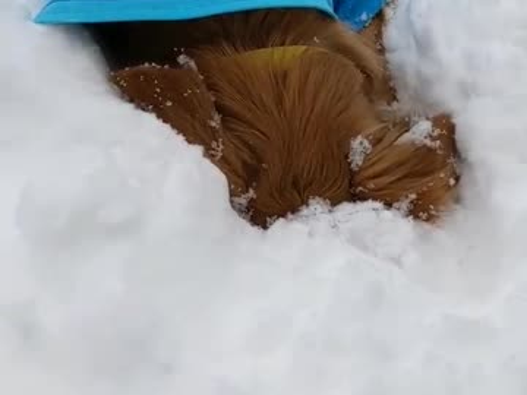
As the crow flies, the brown dog at [286, 108] to point [179, 56] is 0.1 m.
A string stretched from point [354, 249] to point [438, 315] would measure 0.1 m.
The distance between the lens and the brown dog at [286, 108] is 1.4 m.
The range from the camera to point [179, 56] is 1.4 m.
Point [354, 249] sits 1.3 m from the camera.
